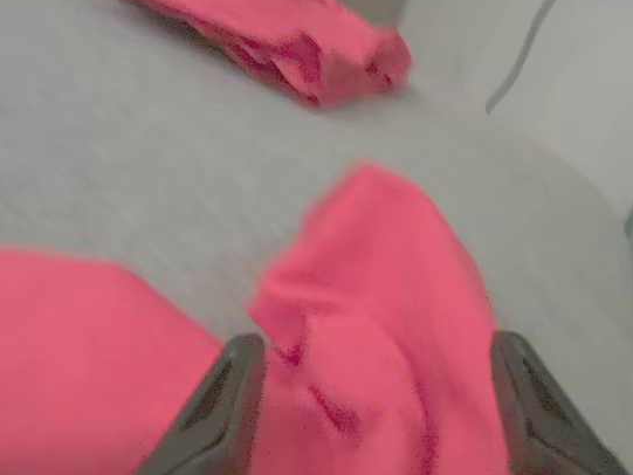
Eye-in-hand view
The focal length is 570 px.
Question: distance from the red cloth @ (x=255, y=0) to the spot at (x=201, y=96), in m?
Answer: roughly 0.079 metres

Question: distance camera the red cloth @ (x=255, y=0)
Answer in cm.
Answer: roughly 33.3 centimetres

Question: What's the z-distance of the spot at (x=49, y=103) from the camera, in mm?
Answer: roughly 240 millimetres

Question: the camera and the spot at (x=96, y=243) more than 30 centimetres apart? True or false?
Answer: false

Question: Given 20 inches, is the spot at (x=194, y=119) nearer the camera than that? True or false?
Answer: true

